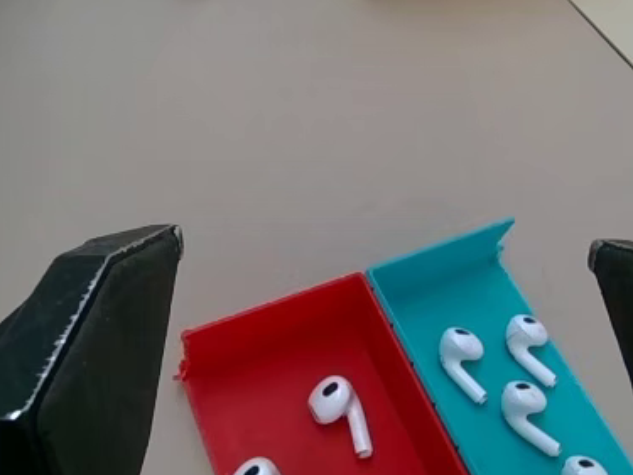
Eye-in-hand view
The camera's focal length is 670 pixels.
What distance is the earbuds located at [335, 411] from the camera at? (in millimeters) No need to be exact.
240
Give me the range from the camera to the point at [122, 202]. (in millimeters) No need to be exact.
294
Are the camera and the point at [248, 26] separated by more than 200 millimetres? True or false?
True.
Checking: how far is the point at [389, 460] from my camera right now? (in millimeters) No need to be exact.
240
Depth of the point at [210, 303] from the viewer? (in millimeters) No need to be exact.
271
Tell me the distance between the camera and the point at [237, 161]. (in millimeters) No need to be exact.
312
